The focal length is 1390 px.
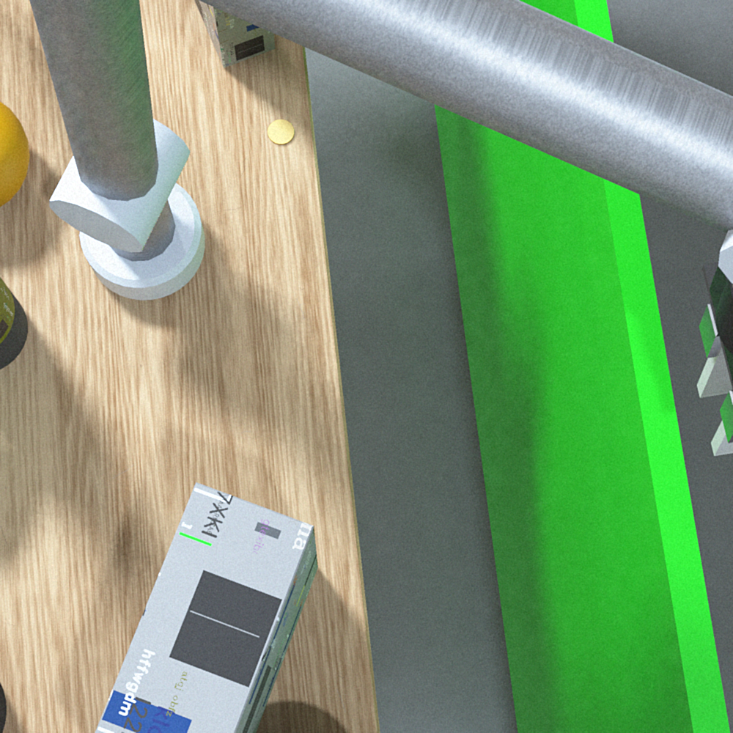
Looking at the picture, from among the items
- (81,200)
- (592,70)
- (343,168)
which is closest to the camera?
(592,70)

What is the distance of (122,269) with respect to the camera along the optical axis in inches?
34.86

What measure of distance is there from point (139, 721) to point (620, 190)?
417mm

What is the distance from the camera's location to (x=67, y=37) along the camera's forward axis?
0.58 meters

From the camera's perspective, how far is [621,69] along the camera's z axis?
1.612ft

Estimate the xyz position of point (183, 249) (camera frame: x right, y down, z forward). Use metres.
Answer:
(-0.117, -0.075, 0.890)

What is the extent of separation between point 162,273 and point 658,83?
0.46m

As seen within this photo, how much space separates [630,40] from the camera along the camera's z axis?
1.69 meters

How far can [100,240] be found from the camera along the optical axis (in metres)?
0.83

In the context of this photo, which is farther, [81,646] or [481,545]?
[481,545]

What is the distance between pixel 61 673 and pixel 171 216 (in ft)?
0.96

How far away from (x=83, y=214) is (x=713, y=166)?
0.41 m

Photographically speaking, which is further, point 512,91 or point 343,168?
point 343,168

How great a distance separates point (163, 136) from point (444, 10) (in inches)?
13.45

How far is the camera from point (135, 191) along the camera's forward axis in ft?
2.55

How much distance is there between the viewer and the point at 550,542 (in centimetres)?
115.4

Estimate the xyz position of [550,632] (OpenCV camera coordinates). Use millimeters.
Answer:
(160, 231, 1202)

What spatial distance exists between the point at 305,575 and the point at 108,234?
22.9 cm

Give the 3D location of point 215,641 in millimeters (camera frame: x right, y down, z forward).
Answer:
(-73, 133, 672)

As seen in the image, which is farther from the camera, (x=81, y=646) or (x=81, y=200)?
(x=81, y=646)

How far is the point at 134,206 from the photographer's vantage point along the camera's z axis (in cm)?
78.6

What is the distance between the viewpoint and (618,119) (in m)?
0.49

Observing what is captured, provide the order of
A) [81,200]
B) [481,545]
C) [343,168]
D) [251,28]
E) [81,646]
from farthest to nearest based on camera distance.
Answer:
[343,168] → [481,545] → [251,28] → [81,646] → [81,200]
